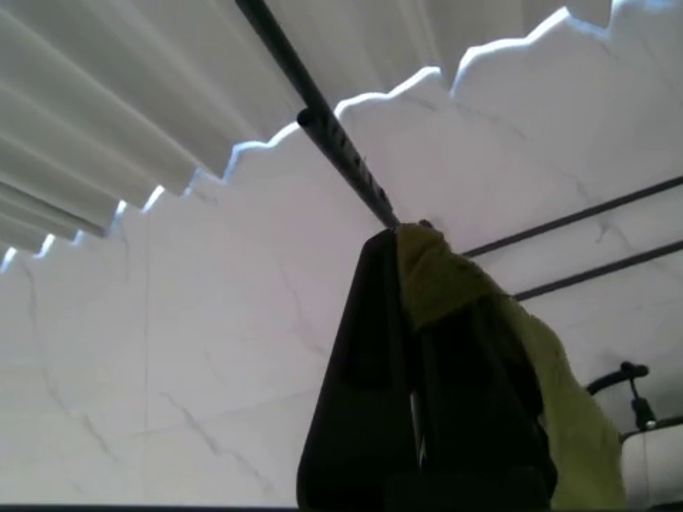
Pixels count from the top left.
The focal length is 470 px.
- the spot at (81, 334)/the spot at (447, 172) farther from lens: The spot at (81, 334)
- spatial distance the spot at (353, 91) to the spot at (447, 172): 0.41 meters
- point-to-point distance the spot at (410, 113)–the spot at (255, 322): 0.77 meters
- deeper of the spot at (158, 175) and the spot at (263, 443): The spot at (158, 175)
- depth to the spot at (255, 322): 1.34 meters
- the spot at (410, 113) depth (from camera): 1.38 meters
- the spot at (353, 91) observed depth: 1.43 meters
